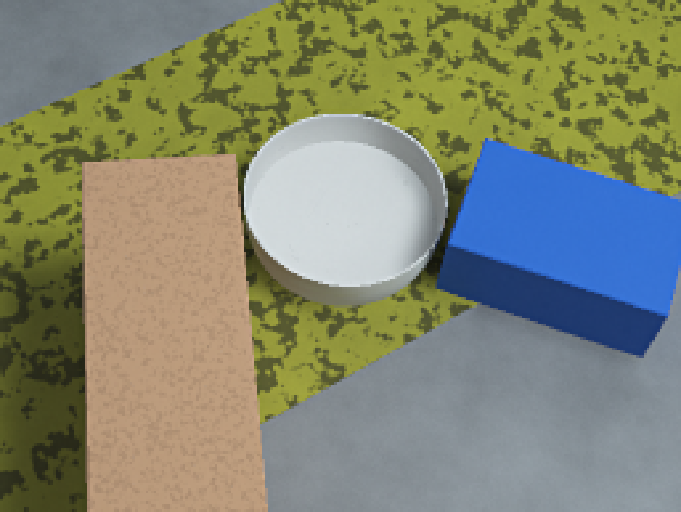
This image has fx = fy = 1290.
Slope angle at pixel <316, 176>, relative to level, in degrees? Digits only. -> 0
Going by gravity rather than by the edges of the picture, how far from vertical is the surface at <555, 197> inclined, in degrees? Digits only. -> 90
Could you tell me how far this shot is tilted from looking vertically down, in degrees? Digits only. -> 30
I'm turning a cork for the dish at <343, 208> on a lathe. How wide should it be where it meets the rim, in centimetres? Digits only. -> 10.0
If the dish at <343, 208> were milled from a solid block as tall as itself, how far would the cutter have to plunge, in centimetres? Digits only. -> 2.1
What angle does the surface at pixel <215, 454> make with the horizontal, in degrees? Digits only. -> 0
